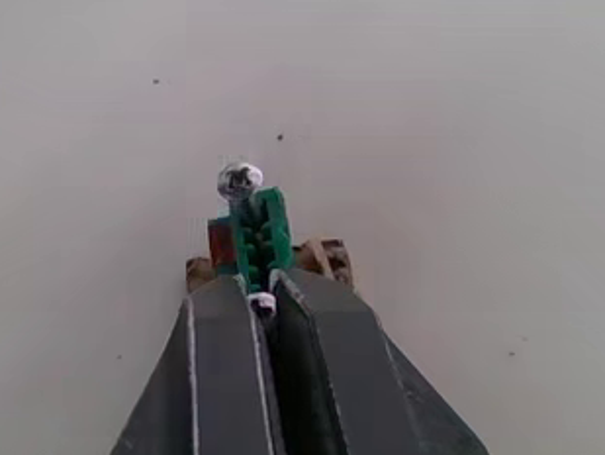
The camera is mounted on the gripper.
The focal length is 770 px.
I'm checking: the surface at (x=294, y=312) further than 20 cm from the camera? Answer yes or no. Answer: no
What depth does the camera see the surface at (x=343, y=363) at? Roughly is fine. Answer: around 7 cm
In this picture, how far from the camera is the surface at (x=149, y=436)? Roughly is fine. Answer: around 7 cm
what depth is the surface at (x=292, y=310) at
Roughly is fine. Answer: around 8 cm
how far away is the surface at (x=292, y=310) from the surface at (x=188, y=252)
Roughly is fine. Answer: around 4 cm
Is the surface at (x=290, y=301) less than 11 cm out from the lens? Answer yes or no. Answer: yes
